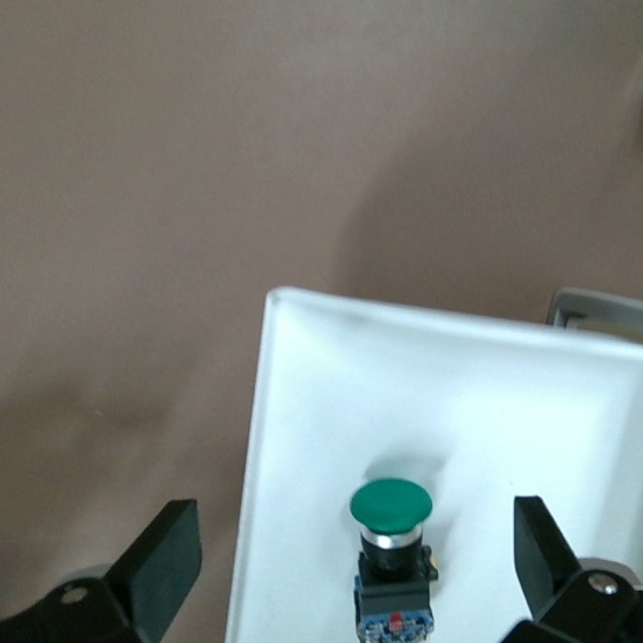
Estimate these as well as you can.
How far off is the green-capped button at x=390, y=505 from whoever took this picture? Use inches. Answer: 10.2 inches
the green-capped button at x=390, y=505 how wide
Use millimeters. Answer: 39 millimeters
